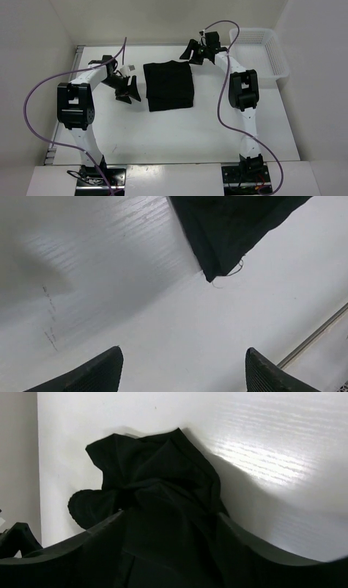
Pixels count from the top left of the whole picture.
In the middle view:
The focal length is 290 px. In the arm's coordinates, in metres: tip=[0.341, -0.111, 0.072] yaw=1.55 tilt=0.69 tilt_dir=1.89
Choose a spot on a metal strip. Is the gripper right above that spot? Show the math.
Metal strip: at (307, 341)
Spot straight below the gripper: (125, 297)
Offset right in the picture ≈ 0.291 m
Offset up in the picture ≈ -0.207 m
Picture right, in the arm's axes = (cos(yaw), sin(yaw)) = (cos(1.55), sin(1.55)) = (0.021, 1.000)
Picture up, in the arm's axes = (-sin(yaw), cos(yaw)) = (-1.000, 0.021)
Move = offset right · picture right + offset up · picture up = 0.291 · (0.021, 1.000) + (-0.207) · (-1.000, 0.021) = (0.213, 0.287) m
Target = tip + move = (0.341, -0.111) + (0.213, 0.287) = (0.554, 0.176) m
Distance to move = √(0.213² + 0.287²) = 0.357 m
Lined up (within 0.02 m)? 0.357 ≥ 0.02, so no
